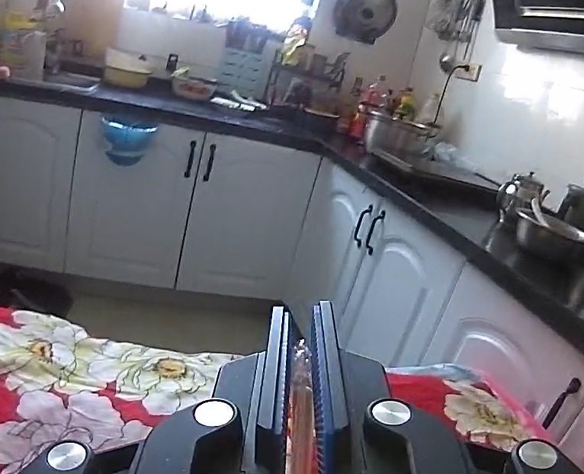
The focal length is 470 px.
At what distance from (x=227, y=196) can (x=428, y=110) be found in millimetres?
869

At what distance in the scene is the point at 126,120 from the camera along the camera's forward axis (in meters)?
1.370

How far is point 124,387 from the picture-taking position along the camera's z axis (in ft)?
1.515

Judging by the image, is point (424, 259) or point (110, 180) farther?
point (110, 180)

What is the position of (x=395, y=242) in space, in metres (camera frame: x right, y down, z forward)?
(0.257, 0.015, 1.153)

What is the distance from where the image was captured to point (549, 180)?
132.5cm

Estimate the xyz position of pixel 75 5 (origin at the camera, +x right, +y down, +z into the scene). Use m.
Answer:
(-0.897, -0.941, 1.616)

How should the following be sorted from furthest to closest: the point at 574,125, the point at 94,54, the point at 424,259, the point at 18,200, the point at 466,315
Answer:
the point at 94,54, the point at 18,200, the point at 574,125, the point at 424,259, the point at 466,315

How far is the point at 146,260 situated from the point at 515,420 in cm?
131.4

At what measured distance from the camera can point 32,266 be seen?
1476 mm

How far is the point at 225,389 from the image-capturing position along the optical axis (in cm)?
9.3

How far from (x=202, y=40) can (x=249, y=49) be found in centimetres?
21.0

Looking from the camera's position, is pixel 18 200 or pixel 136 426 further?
pixel 18 200

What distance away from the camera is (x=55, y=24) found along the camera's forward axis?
5.029ft

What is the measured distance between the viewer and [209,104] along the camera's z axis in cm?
164.8

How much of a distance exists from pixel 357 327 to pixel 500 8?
1.217 meters

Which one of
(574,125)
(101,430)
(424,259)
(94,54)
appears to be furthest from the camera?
(94,54)

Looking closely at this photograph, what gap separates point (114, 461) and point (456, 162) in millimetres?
1687

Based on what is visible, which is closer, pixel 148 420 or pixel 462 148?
pixel 148 420

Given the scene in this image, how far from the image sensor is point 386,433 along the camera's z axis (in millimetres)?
77

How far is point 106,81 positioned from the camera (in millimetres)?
1620

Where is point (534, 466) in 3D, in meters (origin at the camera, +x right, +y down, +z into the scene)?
(0.040, 0.039, 0.065)

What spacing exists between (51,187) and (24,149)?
155 millimetres
